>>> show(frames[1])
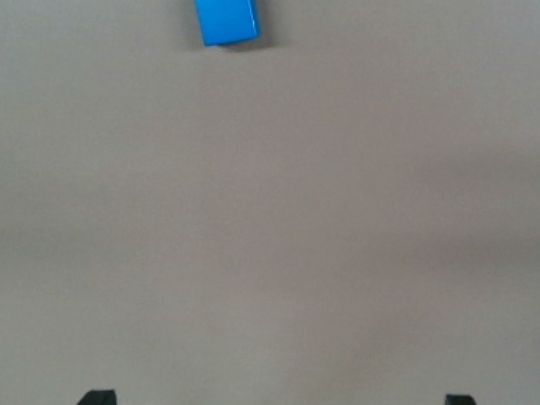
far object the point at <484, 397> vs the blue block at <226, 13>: The point at <484, 397>.
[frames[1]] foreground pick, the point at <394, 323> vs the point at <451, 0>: The point at <451, 0>.
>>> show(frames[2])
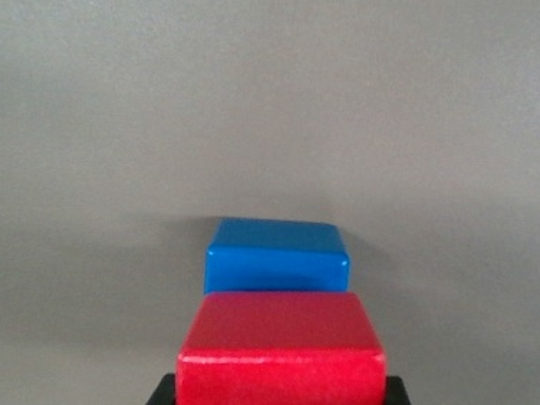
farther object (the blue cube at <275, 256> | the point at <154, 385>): The point at <154, 385>.
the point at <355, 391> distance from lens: 5 inches.
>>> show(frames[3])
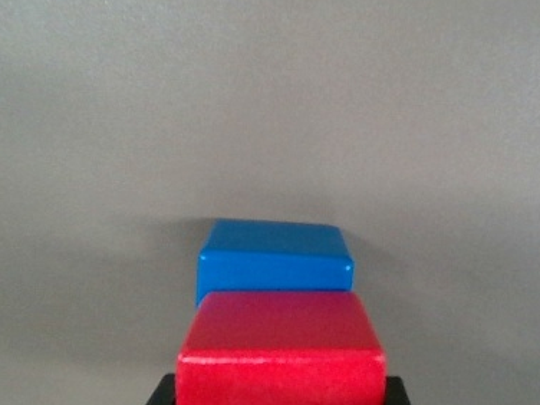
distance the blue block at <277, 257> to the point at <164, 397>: 2 inches.
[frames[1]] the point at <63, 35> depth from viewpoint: 22 inches.
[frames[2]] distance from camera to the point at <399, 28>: 9 inches.
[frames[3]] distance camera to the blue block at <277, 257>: 7 inches.
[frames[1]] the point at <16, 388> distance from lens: 28 inches.
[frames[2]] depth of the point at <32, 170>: 9 inches.
